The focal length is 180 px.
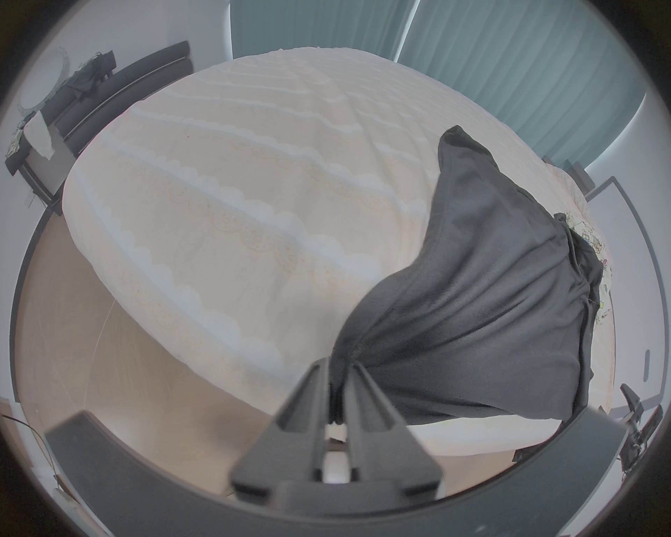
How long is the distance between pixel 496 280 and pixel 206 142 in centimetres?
31.7

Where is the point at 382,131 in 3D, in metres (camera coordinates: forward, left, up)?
(0.195, -0.060, 0.175)

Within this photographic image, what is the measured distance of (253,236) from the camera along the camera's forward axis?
113 millimetres

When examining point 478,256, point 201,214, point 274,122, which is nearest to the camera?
point 201,214

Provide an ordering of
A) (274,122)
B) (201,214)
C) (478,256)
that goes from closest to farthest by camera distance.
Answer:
(201,214) → (478,256) → (274,122)

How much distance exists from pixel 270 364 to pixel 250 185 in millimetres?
129

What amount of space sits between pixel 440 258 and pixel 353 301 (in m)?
0.07

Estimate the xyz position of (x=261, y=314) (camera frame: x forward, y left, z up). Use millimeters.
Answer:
(98, 42, -26)

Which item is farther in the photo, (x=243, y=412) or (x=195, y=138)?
(x=195, y=138)

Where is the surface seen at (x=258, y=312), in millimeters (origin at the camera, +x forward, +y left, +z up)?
(98, 44, -25)

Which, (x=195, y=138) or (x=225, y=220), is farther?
(x=195, y=138)

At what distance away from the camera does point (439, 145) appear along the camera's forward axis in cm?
21.4

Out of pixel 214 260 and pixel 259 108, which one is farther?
pixel 259 108

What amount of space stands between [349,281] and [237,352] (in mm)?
79

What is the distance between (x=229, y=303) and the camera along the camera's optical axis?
0.316 feet

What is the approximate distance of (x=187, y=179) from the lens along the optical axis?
0.12 m

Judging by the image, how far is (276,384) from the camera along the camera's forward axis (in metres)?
0.09

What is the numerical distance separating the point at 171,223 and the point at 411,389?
0.21 meters

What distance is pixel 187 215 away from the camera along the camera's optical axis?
0.11 m

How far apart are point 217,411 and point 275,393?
0.143 feet

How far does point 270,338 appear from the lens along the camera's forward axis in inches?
3.71

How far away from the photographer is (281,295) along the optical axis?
10.4cm

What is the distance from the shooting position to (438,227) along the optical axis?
0.14 metres
